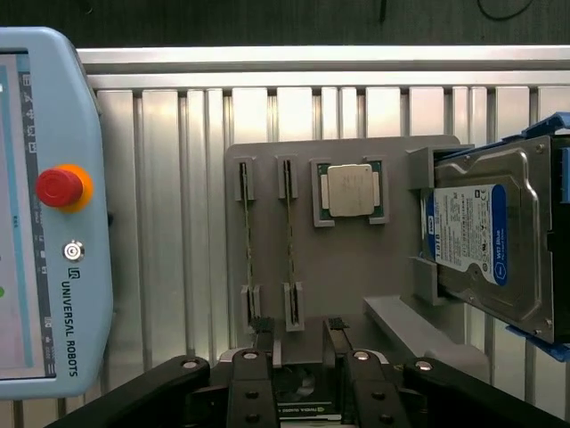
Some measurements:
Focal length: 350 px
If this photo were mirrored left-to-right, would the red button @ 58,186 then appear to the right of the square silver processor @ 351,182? yes
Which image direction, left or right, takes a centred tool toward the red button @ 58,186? left
